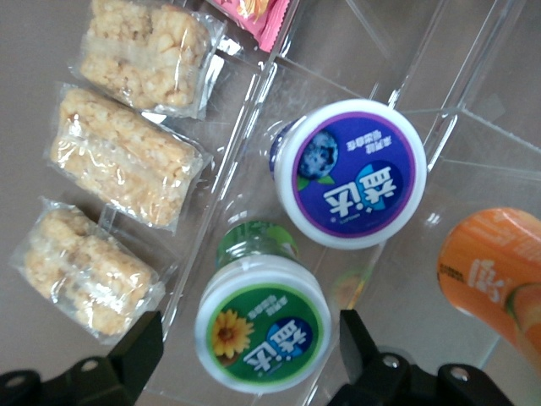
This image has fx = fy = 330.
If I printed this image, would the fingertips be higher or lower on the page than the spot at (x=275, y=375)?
higher
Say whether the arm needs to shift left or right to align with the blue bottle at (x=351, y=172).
right
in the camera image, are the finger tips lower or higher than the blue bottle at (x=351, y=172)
lower
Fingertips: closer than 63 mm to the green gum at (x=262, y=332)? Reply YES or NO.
YES
